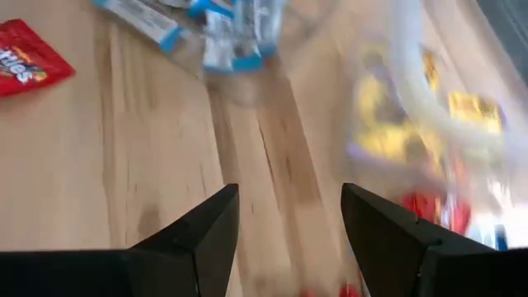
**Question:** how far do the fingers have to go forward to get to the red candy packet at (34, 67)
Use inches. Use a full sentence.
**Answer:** Moving straight along its axis, the tool tip reaches the level of the red candy packet at (34, 67) after 5.9 in.

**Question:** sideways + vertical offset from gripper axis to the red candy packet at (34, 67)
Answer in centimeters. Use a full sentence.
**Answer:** Aligning the claw with the red candy packet at (34, 67) in the end effector's frame takes 22.1 cm to the left and 4.1 cm up.

